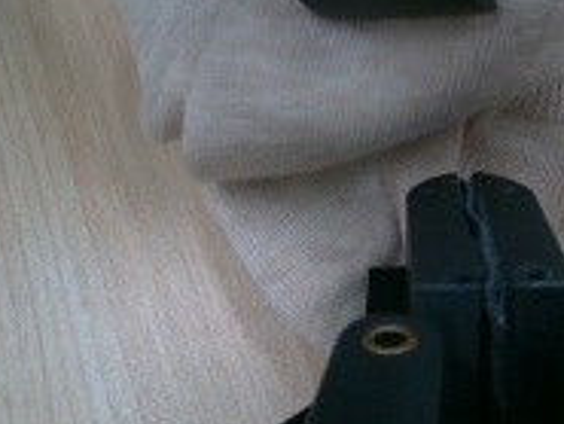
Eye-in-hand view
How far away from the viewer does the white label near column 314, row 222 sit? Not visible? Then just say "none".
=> none
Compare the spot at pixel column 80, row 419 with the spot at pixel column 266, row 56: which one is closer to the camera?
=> The spot at pixel column 266, row 56.
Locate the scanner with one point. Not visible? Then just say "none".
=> none
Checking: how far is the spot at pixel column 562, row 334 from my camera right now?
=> Roughly 0.061 metres.
